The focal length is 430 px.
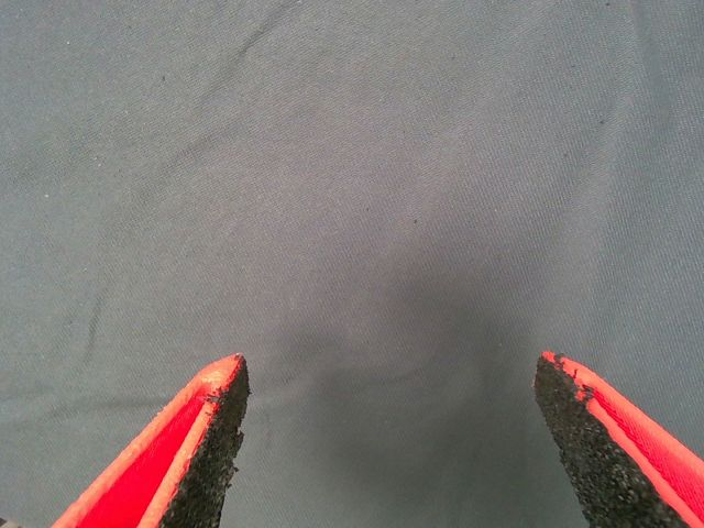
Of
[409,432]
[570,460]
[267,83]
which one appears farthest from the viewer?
[409,432]

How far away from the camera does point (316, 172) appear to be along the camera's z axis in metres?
0.151

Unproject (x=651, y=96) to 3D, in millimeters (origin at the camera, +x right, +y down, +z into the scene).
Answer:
(105, -62, 148)

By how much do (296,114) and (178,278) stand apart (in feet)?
0.241

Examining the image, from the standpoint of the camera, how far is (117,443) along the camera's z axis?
16.8 cm

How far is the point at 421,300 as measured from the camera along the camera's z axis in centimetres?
16.0

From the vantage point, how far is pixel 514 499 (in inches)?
6.85

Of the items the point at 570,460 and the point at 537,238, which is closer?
the point at 570,460

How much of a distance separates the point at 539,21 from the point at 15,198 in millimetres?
195

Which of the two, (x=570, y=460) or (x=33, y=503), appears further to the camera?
(x=33, y=503)

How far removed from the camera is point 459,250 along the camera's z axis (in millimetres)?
157

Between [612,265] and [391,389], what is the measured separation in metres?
0.096

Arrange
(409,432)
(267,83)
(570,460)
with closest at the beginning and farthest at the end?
(570,460) < (267,83) < (409,432)

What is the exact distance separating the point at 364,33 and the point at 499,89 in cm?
5.1

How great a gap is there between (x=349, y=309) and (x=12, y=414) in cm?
13.9

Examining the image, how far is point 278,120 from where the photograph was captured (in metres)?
0.148

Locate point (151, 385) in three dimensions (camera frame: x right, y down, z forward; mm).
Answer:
(-79, 44, 164)

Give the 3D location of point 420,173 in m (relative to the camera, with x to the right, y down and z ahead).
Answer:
(0.023, -0.035, 0.152)

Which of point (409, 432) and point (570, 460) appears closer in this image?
point (570, 460)

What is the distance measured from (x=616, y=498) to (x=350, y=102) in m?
0.132

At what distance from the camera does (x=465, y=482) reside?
173mm

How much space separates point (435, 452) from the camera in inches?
6.71

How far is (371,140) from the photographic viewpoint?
15.0 centimetres
